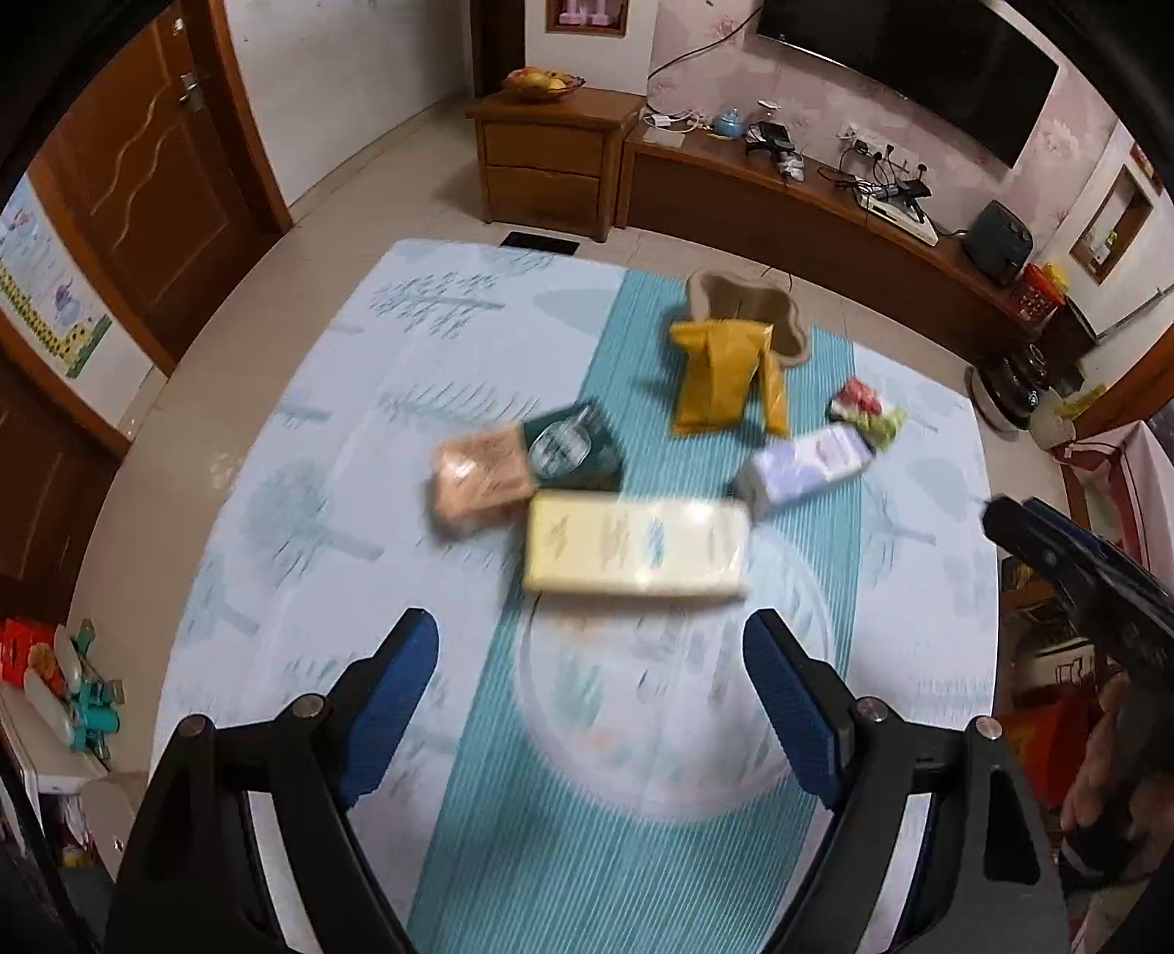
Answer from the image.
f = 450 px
Prompt: In the photo, does the brown paper bag seen at (749, 309) lie right or left of the pink packet seen at (483, 476)?
Response: right

Prompt: Down or up in the picture: which way must the wooden cabinet seen at (549, 162) go to end up at the pink packet seen at (483, 476)?
Response: down

Prompt: To drag the brown paper bag seen at (749, 309) across to the lilac box seen at (804, 465), does it go up or down in the image?
Response: down

Prompt: Would getting the red-green wrapper seen at (865, 410) to the wooden cabinet seen at (549, 162) involve moving it closer to the camera or farther from the camera?
Response: farther

Prompt: Would you say the pink packet seen at (483, 476) is narrower than 10 centimeters? Reply YES or NO.
Response: YES

Prompt: In this wrist photo, which way must the red-green wrapper seen at (865, 410) be shifted sideways to sit at the horizontal centre?
Response: left

Prompt: Which horizontal direction should the lilac box seen at (804, 465) be moved so that it is in the centre of the image, not off to one side?
Response: left

